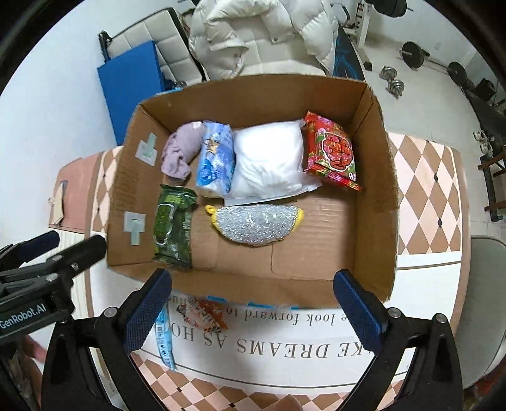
<question>From the camera, how far is the thing at (258, 224)? Measure in centimeters. Just the number.</question>
<answer>23</answer>
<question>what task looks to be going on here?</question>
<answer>sorting packets and small items into or out of a box</answer>
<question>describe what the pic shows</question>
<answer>A two-armed gripper setup faces an open cardboard box on a table, with colourful packets, a lilac cloth and a silvery sparkly item inside, and a white puffy jacket and dumbbells in the background.</answer>
